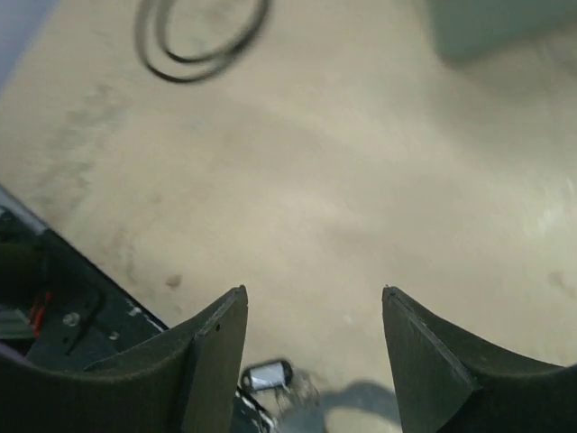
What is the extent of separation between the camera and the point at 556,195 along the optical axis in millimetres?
261

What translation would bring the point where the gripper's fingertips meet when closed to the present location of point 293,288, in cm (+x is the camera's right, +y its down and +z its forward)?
(-0.5, 3.2, 18.0)

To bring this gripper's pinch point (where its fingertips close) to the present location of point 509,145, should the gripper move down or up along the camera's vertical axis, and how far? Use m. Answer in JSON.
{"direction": "up", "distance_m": 0.082}

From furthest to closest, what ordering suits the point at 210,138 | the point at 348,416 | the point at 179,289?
the point at 210,138
the point at 179,289
the point at 348,416

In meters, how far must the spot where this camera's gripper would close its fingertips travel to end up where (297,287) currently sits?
0.18

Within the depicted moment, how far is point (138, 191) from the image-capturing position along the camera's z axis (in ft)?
1.40

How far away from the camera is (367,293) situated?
0.30m

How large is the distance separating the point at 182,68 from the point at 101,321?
28.1 centimetres

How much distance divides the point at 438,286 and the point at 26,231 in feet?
1.48

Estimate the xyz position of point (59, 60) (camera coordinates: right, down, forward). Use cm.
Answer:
(-30.4, -20.8, 54.8)

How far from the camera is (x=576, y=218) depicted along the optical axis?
0.829 ft

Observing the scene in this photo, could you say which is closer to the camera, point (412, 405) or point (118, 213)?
point (412, 405)

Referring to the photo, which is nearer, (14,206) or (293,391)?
(293,391)

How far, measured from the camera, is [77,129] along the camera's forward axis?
0.50 m

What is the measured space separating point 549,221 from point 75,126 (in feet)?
1.69

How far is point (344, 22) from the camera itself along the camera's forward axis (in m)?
0.37

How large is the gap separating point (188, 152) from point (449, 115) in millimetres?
255

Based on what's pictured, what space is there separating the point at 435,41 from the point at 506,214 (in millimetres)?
147

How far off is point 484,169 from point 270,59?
23.4cm

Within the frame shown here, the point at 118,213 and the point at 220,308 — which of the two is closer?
the point at 220,308

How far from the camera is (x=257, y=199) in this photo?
36.3cm

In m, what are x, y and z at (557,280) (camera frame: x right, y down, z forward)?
(0.182, 0.044, 0.249)

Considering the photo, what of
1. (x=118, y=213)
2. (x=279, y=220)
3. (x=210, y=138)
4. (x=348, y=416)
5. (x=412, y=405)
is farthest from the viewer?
(x=118, y=213)

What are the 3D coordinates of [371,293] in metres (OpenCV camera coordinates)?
(0.065, 0.060, 0.300)

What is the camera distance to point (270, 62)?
39.7cm

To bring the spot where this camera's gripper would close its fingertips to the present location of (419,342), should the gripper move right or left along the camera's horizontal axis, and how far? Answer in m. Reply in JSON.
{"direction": "right", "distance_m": 0.022}

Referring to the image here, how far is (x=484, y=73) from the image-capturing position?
11.95 inches
